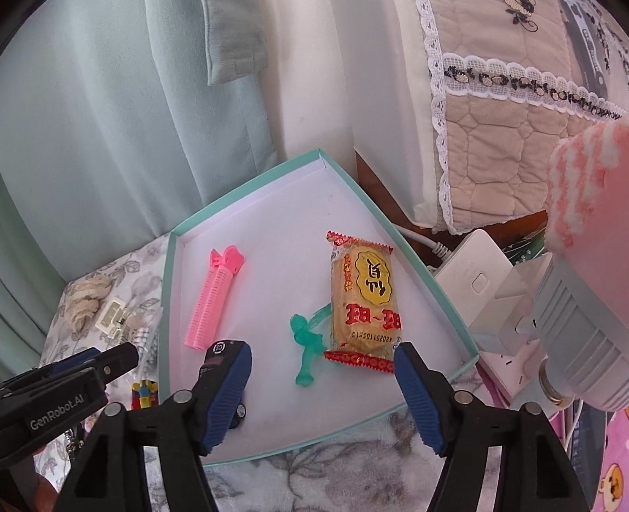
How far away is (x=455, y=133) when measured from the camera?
0.581 feet

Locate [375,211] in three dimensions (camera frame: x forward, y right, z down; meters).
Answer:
(0.220, 0.052, -0.039)

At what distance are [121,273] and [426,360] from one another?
0.46 m

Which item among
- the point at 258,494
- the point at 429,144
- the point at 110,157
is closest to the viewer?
the point at 258,494

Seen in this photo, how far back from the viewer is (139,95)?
22.3 cm

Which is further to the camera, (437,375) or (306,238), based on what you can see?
(306,238)

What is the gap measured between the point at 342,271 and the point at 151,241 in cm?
36.8

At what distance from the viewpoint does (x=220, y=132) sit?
0.30m

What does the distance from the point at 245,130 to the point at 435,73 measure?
0.25m

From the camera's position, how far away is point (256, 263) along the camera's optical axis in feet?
0.85

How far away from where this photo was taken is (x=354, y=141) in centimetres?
34.2

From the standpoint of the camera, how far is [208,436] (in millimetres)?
58

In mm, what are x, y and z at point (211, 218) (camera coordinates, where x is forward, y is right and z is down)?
(329, -138, -52)

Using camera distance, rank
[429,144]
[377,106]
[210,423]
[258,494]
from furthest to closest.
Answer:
[377,106] → [429,144] → [258,494] → [210,423]

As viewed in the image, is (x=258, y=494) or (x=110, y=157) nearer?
(x=258, y=494)

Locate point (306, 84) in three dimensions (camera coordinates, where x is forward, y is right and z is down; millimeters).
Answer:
(308, -12, -241)

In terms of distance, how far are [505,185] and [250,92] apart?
0.31 metres

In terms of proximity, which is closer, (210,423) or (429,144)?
(210,423)

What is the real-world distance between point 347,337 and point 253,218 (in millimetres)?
209

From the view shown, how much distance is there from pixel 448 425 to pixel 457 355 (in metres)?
0.10

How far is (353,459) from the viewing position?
0.444 ft

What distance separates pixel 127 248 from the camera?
1.245 ft

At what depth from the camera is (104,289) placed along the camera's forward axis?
1.026 ft
